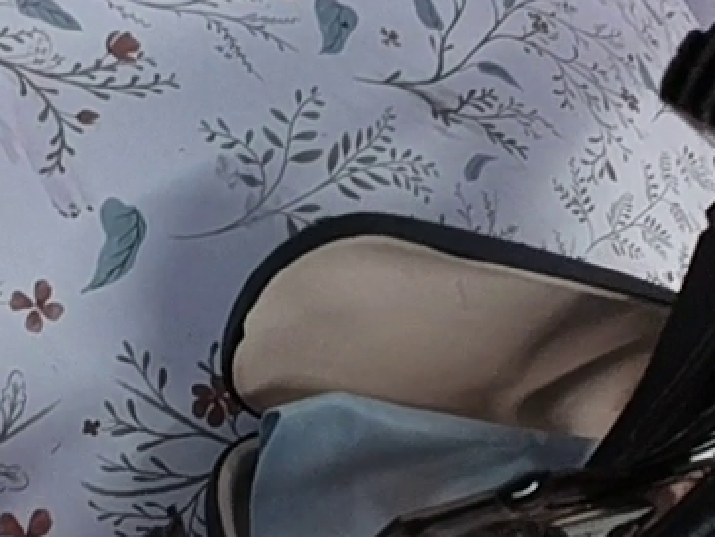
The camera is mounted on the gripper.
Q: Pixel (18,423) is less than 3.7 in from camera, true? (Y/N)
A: N
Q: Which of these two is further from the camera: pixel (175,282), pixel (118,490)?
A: Pixel (175,282).
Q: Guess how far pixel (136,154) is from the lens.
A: It's 7.0 in away.
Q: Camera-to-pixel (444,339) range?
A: 6.2 in.
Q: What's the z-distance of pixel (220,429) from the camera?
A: Pixel (220,429) sits about 6.4 in away.
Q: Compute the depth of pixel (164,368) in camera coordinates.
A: Roughly 6.3 in.
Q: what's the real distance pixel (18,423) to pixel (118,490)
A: Looks like 1.1 in.
